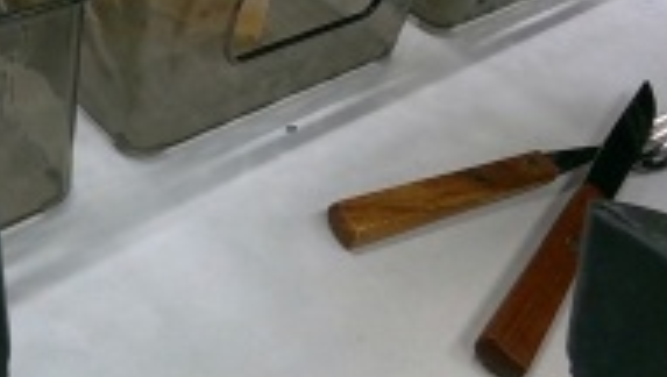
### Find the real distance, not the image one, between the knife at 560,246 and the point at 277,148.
0.104 metres.

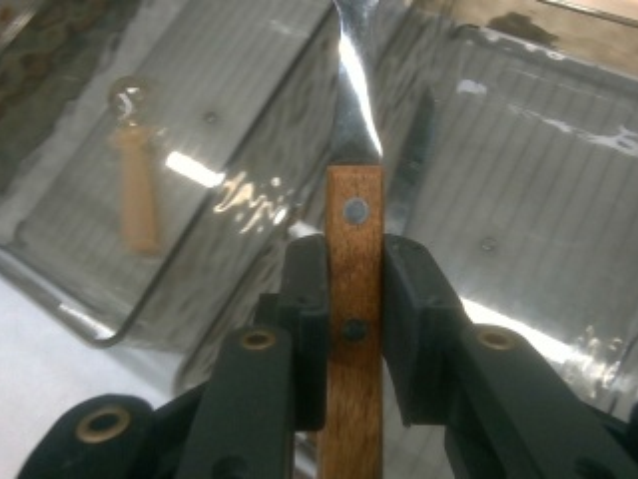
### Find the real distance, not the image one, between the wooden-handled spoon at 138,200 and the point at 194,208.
0.032 metres.

